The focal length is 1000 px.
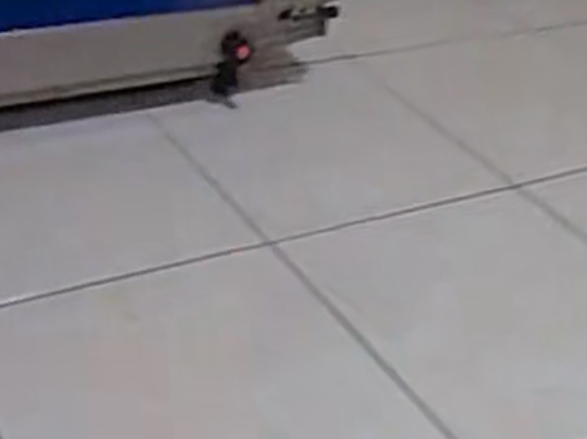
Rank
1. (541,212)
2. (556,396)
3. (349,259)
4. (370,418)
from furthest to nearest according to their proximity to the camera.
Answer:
(541,212), (349,259), (556,396), (370,418)

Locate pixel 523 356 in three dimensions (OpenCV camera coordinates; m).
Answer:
(0.249, 0.150, 1.114)

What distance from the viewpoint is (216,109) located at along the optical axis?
4.882 ft

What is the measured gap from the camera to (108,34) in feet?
4.22

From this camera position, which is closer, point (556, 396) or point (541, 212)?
point (556, 396)

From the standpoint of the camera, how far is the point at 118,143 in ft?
4.44

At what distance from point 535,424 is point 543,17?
1501 mm

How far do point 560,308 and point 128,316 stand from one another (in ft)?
1.69

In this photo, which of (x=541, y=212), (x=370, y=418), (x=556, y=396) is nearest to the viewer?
(x=370, y=418)

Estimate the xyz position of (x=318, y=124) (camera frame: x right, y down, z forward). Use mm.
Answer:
(34, -139, 1496)

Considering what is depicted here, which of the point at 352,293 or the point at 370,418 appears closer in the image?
the point at 370,418

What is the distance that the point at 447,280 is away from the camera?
3.941ft

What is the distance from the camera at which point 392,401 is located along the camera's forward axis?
98.6cm

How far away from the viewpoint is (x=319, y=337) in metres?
1.03

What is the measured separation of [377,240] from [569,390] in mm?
304

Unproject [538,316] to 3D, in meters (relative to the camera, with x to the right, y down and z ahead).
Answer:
(0.280, 0.113, 1.184)

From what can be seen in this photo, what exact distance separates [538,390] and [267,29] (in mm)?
703

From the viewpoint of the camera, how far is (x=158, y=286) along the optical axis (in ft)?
3.62

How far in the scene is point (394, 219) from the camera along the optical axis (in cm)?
130.4

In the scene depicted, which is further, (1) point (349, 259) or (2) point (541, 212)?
(2) point (541, 212)

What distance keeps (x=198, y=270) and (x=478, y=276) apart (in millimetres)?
340

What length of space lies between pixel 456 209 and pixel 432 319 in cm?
26.8

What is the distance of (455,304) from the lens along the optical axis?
3.786 ft
